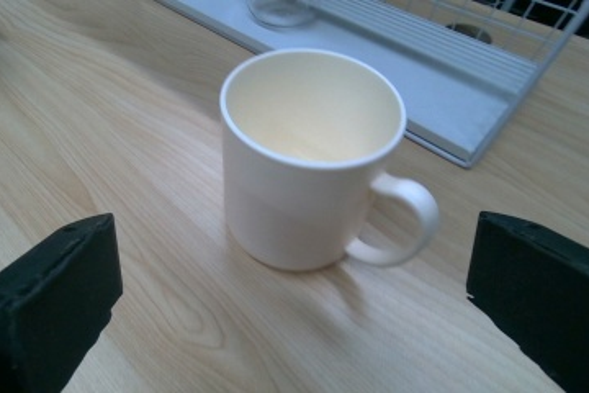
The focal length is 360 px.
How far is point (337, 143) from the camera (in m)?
0.207
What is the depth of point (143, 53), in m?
0.334
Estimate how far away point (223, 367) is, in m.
0.172
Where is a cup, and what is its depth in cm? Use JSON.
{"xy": [313, 115], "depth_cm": 20.3}
